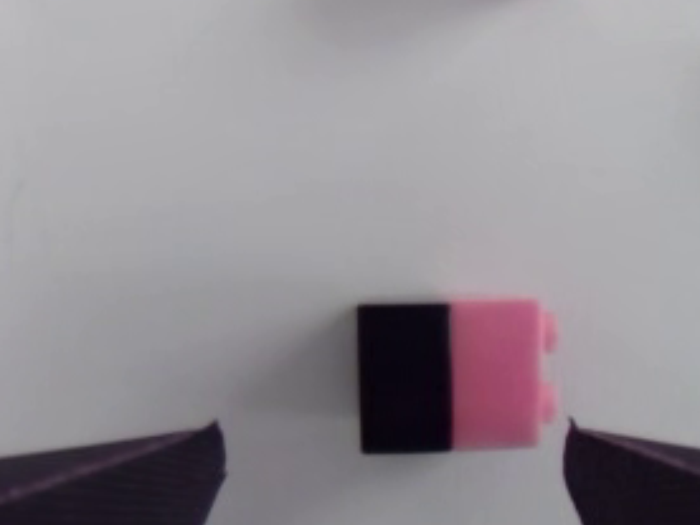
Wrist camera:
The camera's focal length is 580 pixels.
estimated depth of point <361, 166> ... 14.7 cm.
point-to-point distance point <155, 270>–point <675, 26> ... 16.5 cm.
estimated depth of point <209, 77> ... 15.2 cm.
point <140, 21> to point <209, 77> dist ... 3.2 cm.
